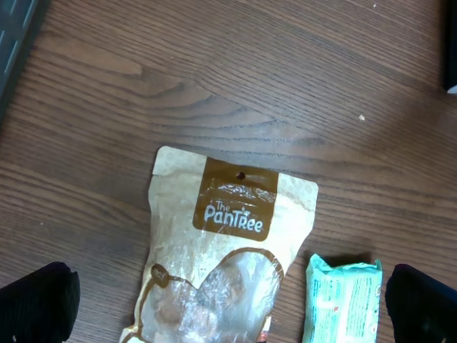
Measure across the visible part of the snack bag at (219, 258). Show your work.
Physical size ~ 12.5 cm
Edges: (151, 245), (284, 271)
Size in the image = sqrt((284 - 151)**2 + (271 - 245)**2) = 136 px
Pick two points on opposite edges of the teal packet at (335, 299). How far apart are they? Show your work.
Physical size ~ 7.0 cm
Edges: (307, 298), (379, 303)
Size in the image = sqrt((379 - 307)**2 + (303 - 298)**2) = 72 px
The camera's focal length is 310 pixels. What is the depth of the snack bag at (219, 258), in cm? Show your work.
Distance = focal length * physical size / size in the image = 310 * 12.5 / 136 = 28.5 cm
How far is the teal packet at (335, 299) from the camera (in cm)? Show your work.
Distance = focal length * physical size / size in the image = 310 * 7.0 / 72 = 30.1 cm
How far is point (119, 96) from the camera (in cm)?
28.0
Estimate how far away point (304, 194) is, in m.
0.294
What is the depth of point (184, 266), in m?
0.263
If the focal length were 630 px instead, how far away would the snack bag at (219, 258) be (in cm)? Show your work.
Distance = focal length * physical size / size in the image = 630 * 12.5 / 136 = 57.9 cm
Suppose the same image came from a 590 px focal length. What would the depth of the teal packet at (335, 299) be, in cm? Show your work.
Distance = focal length * physical size / size in the image = 590 * 7.0 / 72 = 57.4 cm
